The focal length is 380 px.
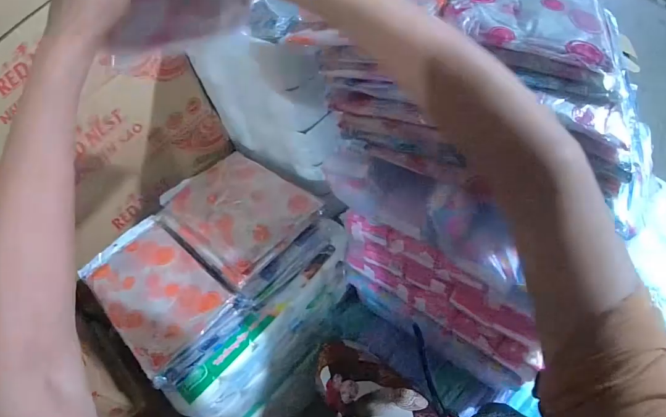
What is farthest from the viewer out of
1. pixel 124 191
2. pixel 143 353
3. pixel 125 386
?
pixel 124 191

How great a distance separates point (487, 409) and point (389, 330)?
371 millimetres

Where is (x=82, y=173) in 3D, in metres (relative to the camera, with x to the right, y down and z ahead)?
(-0.525, -0.074, 0.672)

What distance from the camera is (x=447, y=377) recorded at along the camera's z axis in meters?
0.625

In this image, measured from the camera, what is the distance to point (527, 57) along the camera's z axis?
329mm

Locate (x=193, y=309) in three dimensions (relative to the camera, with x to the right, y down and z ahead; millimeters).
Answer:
(-238, 178, 611)

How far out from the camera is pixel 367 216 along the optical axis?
57.3cm

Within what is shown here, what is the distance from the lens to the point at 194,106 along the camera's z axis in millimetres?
814

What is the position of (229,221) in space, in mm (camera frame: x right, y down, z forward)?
(-192, 24, 685)

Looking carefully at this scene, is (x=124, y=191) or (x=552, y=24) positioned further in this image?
(x=124, y=191)

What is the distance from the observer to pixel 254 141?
0.806 m

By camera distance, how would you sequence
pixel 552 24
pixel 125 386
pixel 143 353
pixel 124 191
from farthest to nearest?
pixel 124 191, pixel 125 386, pixel 143 353, pixel 552 24

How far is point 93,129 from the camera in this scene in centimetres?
65.1

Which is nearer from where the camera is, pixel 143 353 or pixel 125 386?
pixel 143 353

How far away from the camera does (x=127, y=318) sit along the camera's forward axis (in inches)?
23.26

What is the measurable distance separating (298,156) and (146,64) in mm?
377

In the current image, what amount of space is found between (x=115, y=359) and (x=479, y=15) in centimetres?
95.2

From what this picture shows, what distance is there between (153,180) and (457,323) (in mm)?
717

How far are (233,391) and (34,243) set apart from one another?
0.609 metres

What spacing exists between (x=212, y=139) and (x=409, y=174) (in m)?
0.571

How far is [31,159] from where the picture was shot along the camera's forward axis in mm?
162

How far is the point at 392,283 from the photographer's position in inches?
25.37
